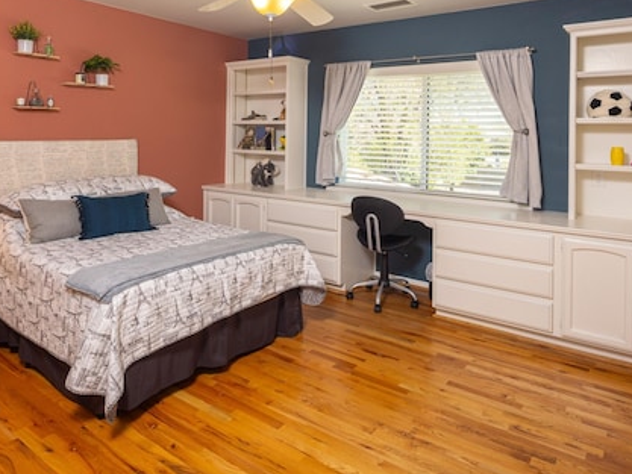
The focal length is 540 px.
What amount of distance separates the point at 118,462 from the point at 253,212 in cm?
316

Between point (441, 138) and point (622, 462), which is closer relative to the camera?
point (622, 462)

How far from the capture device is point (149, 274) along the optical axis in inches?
109

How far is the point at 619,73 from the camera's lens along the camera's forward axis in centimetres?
355

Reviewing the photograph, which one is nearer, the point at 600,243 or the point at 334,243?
the point at 600,243

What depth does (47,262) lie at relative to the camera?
9.94 ft

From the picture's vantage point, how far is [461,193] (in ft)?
15.6

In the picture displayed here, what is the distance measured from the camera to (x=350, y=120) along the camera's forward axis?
17.6 ft

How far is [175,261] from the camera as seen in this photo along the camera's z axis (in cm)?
299

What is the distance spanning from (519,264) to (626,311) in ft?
2.30

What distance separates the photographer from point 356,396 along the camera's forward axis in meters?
2.97

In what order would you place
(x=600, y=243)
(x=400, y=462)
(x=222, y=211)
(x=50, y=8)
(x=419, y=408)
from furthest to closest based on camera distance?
(x=222, y=211)
(x=50, y=8)
(x=600, y=243)
(x=419, y=408)
(x=400, y=462)

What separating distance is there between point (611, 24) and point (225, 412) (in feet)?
11.1

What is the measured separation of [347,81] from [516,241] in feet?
7.81

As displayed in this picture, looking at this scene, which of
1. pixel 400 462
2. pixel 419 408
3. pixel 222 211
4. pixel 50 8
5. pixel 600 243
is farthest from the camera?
pixel 222 211

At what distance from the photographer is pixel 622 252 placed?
10.8 ft

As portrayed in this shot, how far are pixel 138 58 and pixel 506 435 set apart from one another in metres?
4.23

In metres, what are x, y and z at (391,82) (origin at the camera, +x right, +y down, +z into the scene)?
(0.72, -1.47, 5.03)

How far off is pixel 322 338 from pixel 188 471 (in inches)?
64.4

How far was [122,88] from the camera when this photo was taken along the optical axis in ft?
15.5

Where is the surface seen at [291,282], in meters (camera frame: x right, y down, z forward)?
(-0.17, 0.30, 3.63)

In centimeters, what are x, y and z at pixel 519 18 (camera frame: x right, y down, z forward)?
(163, -175, 425)

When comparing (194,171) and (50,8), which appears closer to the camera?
(50,8)
